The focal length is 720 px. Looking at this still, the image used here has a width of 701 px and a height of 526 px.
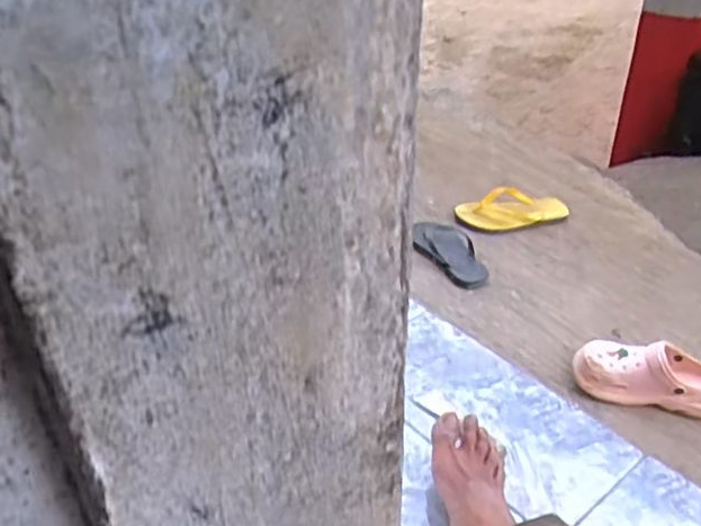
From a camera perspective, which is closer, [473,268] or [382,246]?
[382,246]

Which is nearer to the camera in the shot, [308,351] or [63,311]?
[63,311]

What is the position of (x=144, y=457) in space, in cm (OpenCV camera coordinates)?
(-3.2, 3.0, 11.3)

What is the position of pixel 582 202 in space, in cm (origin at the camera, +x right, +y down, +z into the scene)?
(51.5, -13.5, 159.7)

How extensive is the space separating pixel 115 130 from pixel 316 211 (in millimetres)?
35

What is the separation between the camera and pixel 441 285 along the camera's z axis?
1.320m

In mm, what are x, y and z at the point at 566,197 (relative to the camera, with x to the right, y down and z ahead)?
(488, -147, 1625)

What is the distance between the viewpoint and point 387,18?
4.06 inches

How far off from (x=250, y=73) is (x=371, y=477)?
100 mm

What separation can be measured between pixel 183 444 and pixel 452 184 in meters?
1.557

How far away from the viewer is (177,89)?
0.285 feet

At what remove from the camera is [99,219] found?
89 mm

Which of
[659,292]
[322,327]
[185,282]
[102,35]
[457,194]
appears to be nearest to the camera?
[102,35]

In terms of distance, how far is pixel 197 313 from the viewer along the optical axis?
0.105 meters

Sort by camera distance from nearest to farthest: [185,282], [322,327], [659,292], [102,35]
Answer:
[102,35] < [185,282] < [322,327] < [659,292]

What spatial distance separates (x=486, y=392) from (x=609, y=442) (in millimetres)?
178

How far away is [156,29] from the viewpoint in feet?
0.269

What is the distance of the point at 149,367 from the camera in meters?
0.104

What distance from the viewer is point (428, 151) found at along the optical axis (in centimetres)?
167.0

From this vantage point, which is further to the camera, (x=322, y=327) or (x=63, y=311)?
(x=322, y=327)

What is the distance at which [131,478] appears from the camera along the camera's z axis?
112 mm

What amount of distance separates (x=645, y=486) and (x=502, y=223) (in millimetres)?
691
